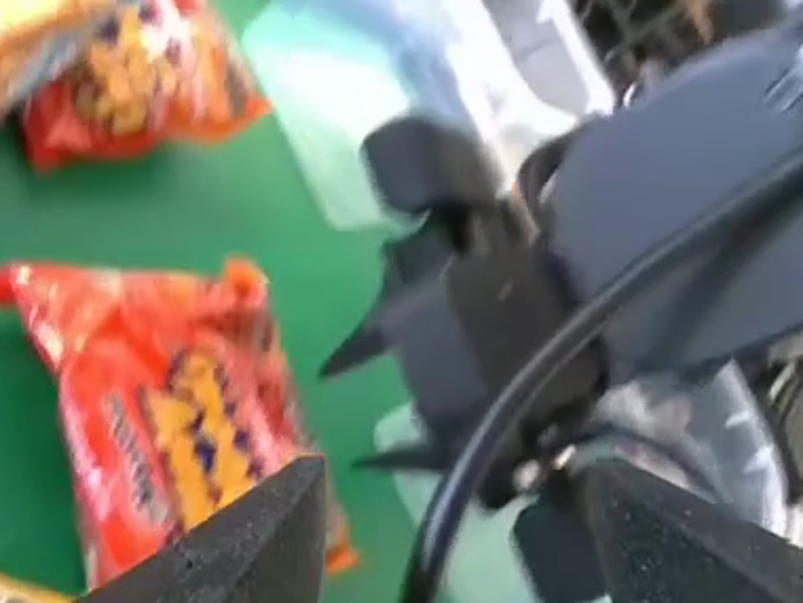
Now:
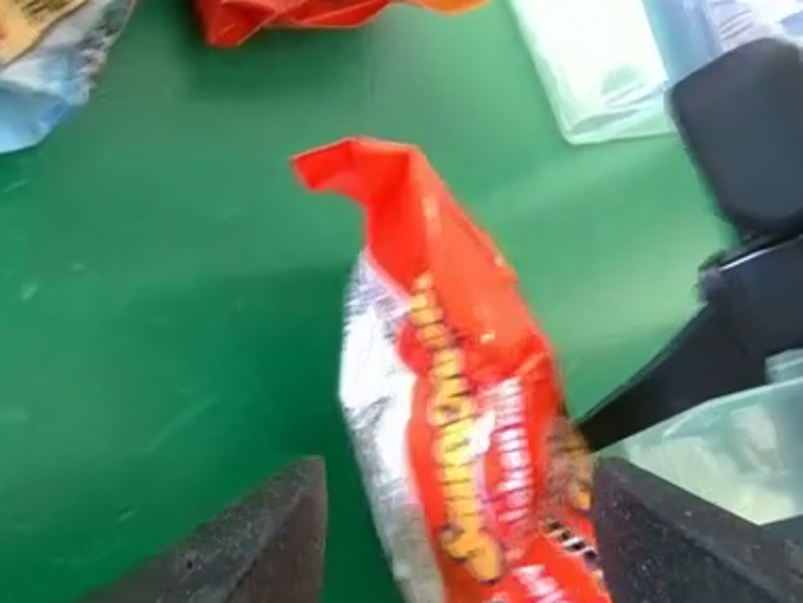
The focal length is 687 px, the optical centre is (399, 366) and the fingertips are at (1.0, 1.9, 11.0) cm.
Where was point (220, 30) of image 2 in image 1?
[42, 164]
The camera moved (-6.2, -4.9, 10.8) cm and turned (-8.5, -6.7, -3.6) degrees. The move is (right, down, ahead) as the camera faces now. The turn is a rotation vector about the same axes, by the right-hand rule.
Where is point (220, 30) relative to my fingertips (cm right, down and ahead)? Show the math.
Same point in image 1: (42, 164)
Lens distortion: small
Without the rotation = (42, 164) rotated by (8.5, 6.7, 3.6) degrees = (138, 41)
Parallax in x = 138 - 220 = -82 px
Pixels from centre = 138 - 399 = -261 px
Depth = (focal length * move right - pixels from centre * move ahead) / parallax = (687 * (-6.2) - (-261) * 10.8) / (-82) = (-4259.4 - (-2818.8)) / (-82) = -1440.6 / (-82) = 17.6 cm
Right of the camera = (x - centre x) * depth / focal length = (220 - 399) * 17.6 / 687 = -4.6 cm
Down from the camera = (y - centre y) * depth / focal length = (30 - 366) * 17.6 / 687 = -8.6 cm
Offset = (right, down, depth) - fingertips = (-4.6, -8.6, 17.6) - (1.0, 1.9, 11.0) = (-5.6, -10.5, 6.6) cm
Would closing now pinch that exact spot? no
